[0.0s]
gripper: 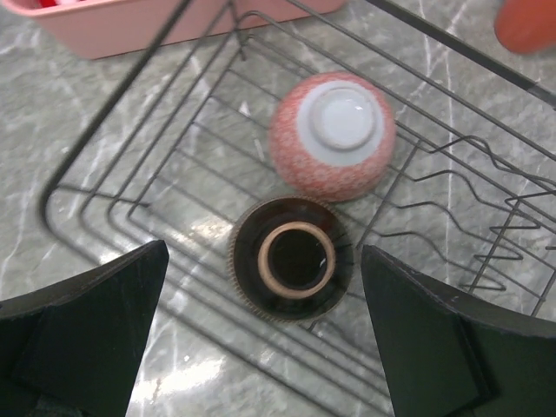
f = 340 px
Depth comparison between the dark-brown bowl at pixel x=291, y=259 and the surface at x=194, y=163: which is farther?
surface at x=194, y=163
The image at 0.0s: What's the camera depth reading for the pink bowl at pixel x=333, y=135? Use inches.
10
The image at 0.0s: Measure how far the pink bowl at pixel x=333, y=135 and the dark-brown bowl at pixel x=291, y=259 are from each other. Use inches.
4
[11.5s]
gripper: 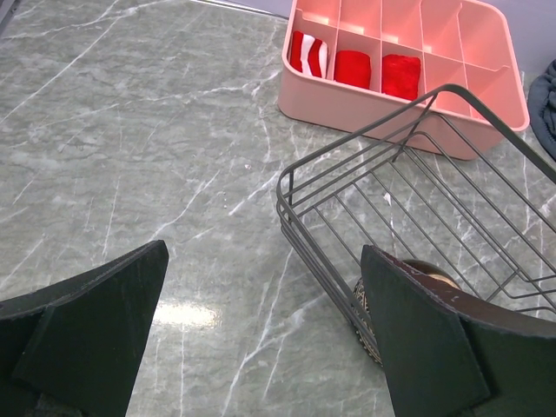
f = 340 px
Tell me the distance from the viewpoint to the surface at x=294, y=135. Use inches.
17
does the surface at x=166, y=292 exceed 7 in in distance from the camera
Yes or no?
Yes.
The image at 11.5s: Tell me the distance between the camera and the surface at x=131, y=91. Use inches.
17
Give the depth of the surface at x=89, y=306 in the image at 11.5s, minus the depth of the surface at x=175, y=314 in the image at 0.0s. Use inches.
-9
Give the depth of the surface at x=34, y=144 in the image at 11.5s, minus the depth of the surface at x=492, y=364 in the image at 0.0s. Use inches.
12
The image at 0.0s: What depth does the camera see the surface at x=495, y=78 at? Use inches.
14
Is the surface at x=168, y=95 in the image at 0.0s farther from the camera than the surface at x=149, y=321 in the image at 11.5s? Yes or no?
Yes.
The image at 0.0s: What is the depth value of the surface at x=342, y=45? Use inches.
14
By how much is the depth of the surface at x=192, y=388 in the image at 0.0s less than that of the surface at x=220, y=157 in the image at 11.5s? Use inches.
4
